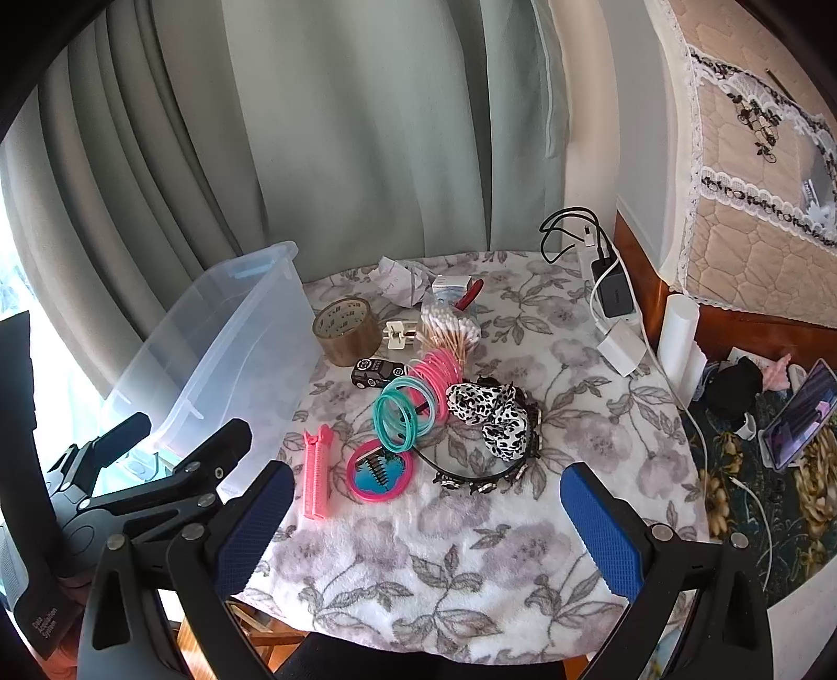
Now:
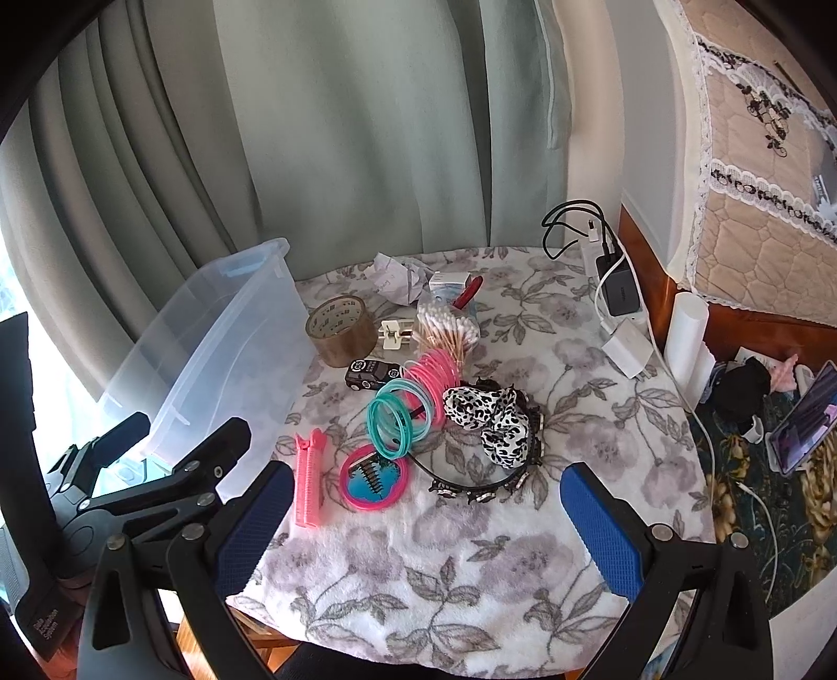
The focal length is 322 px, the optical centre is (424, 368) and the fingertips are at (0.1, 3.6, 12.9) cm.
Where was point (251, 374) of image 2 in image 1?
[258, 374]
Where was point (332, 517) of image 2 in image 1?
[339, 508]
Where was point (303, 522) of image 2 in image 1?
[311, 513]
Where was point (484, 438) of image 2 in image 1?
[485, 432]
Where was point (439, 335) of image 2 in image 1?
[442, 335]
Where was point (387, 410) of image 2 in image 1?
[393, 406]
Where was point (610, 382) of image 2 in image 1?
[605, 380]
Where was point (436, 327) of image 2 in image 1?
[439, 327]
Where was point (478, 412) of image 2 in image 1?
[480, 407]
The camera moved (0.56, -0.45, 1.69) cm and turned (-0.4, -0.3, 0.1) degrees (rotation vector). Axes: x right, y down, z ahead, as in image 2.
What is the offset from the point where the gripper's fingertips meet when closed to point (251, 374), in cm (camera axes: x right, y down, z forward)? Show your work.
Match in image 1: (258, 374)
Lens distortion: too large to triangulate
Estimated depth ≈ 30.8 cm
Right of the camera ≈ -18.4 cm
Down from the camera ≈ 0.7 cm
Offset = (right, down, depth) − fingertips = (-18.4, 0.7, 30.8) − (0.1, 3.6, 12.9) = (-18.5, -2.9, 17.9) cm
Is that point where the fingertips would close? no
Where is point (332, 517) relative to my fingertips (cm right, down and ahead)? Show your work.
Match in image 1: (339, 508)
Lens distortion: too large to triangulate
Estimated depth ≈ 27.9 cm
Right of the camera ≈ -8.9 cm
Down from the camera ≈ 14.4 cm
Offset = (right, down, depth) − fingertips = (-8.9, 14.4, 27.9) − (0.1, 3.6, 12.9) = (-9.0, 10.8, 15.0) cm
Is that point where the fingertips would close? no
